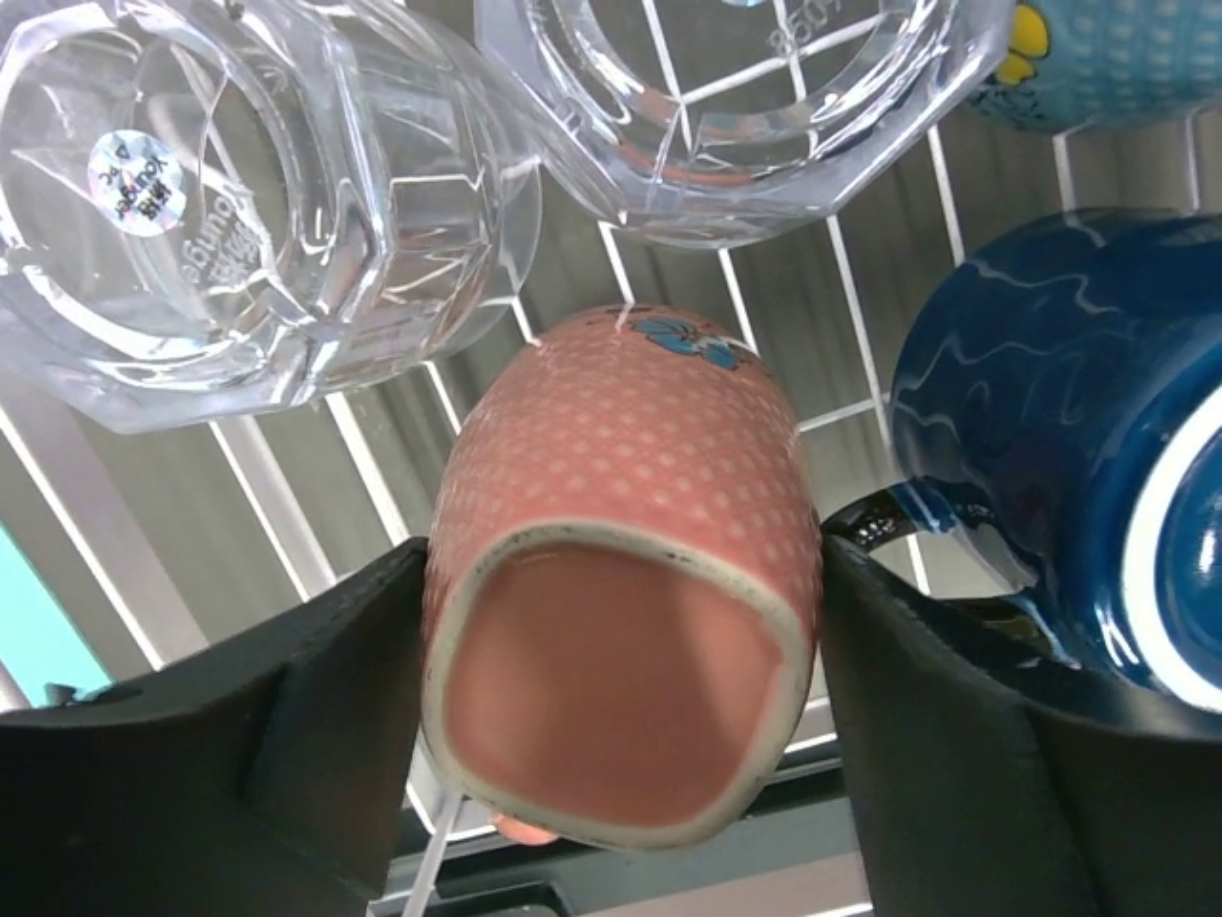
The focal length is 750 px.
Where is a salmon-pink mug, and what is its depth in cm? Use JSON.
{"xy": [611, 497], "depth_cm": 10.1}
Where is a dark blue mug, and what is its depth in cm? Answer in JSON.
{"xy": [1070, 442], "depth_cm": 11.6}
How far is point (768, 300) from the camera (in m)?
0.227
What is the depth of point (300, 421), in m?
0.246
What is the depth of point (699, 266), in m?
0.224
